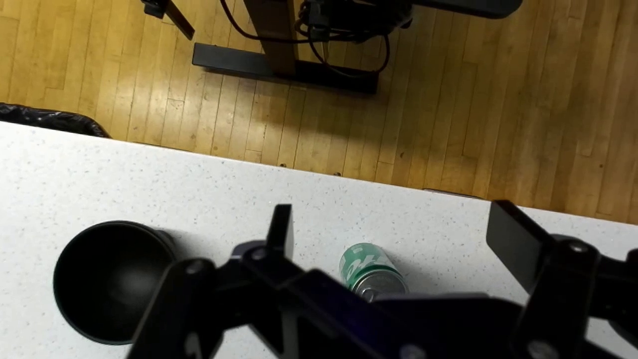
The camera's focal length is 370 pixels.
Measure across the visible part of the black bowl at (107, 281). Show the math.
True size ~ 11.3 cm
Edges: (77, 331), (137, 223)
Size in the image = sqrt((137 - 77)**2 + (331 - 223)**2) = 124 px
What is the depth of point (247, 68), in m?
1.198
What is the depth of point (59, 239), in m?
0.411
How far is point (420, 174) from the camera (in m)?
1.285
